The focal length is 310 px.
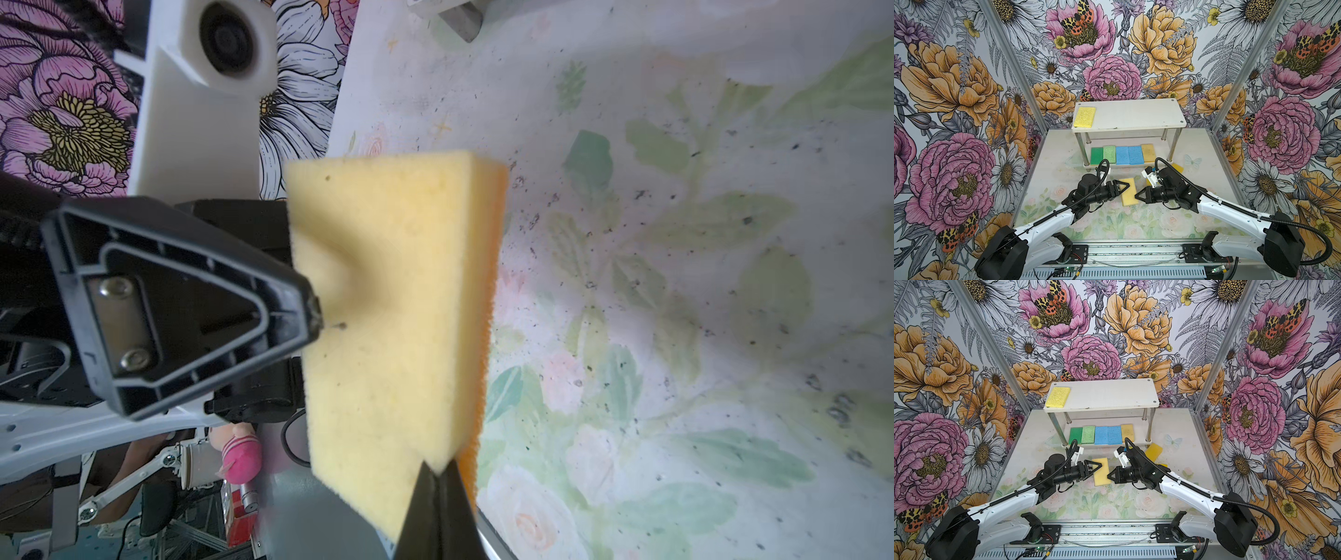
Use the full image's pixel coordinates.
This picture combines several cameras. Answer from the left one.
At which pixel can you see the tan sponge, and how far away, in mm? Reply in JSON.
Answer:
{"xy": [387, 300], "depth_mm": 88}

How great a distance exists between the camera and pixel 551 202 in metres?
0.23

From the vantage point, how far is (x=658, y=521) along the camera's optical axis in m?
0.17

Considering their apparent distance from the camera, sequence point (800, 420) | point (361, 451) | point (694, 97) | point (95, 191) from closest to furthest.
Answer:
1. point (361, 451)
2. point (800, 420)
3. point (694, 97)
4. point (95, 191)

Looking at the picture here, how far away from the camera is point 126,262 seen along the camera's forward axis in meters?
0.09

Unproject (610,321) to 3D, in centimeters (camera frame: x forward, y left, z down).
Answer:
(19.8, -10.9, 1.5)

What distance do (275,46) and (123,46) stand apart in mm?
54

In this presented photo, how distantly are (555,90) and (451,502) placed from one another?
266mm

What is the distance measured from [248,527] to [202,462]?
0.564 ft

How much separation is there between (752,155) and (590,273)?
0.09 meters

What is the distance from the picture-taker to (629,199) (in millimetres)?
194

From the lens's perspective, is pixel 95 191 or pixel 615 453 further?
pixel 95 191

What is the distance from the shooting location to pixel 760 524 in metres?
0.14

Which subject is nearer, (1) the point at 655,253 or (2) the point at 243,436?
(1) the point at 655,253

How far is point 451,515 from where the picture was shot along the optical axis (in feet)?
0.23

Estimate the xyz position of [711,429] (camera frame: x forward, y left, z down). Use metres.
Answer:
(0.159, -0.140, 0.063)

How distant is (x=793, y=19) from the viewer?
0.15 m

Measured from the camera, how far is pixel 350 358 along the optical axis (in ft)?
0.33
